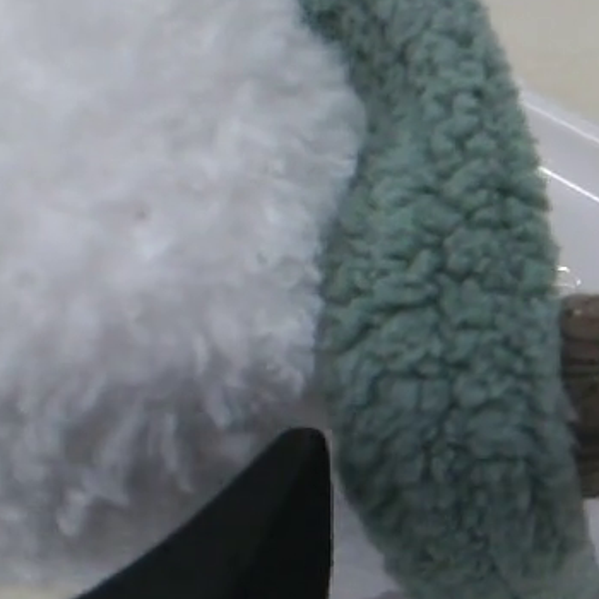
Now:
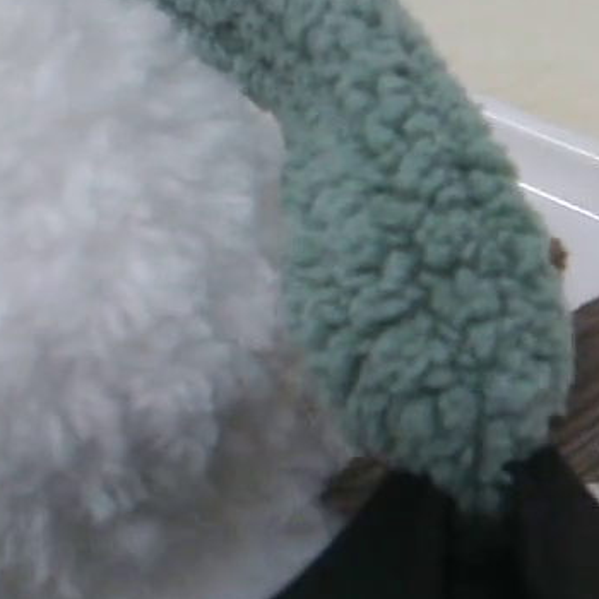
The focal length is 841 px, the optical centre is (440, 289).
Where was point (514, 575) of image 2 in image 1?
on the gripper
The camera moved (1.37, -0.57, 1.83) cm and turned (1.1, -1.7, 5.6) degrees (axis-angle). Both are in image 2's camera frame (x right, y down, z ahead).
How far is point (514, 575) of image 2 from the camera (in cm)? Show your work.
Match in image 1: it moves with the camera, so can't triangulate
Depth by eye ≈ 8.8 cm
